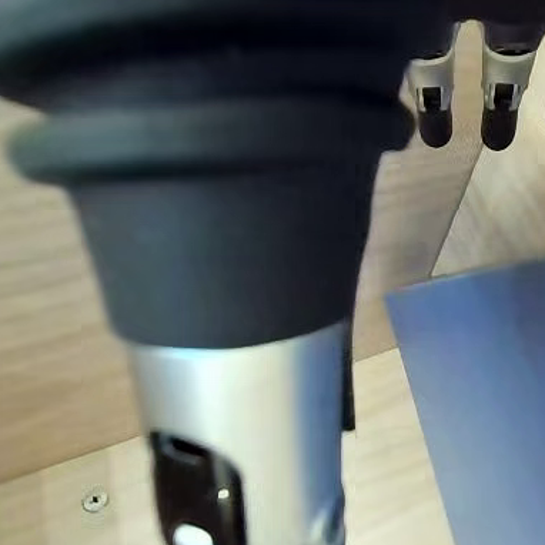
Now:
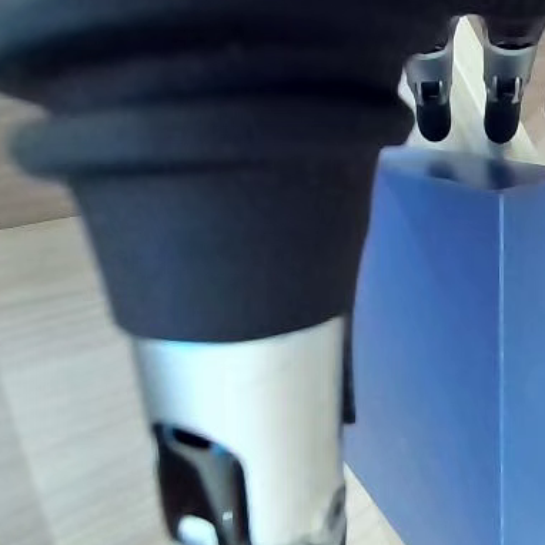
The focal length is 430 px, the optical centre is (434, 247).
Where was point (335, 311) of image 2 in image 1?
on the gripper
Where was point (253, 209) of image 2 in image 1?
on the gripper
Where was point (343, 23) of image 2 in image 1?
on the gripper
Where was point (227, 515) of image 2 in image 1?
moved
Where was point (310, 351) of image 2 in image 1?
on the gripper
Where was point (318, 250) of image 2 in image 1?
on the gripper
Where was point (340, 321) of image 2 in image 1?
on the gripper
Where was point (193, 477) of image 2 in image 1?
on the gripper
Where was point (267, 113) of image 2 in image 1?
on the gripper
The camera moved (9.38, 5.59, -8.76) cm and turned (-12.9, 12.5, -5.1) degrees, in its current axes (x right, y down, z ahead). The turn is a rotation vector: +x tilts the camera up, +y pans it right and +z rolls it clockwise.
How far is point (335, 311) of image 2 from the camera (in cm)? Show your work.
In image 1: it moves with the camera, so can't triangulate
Depth by eye: about 7.0 cm
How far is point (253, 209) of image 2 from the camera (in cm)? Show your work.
In image 1: it moves with the camera, so can't triangulate
Depth by eye: about 5.6 cm
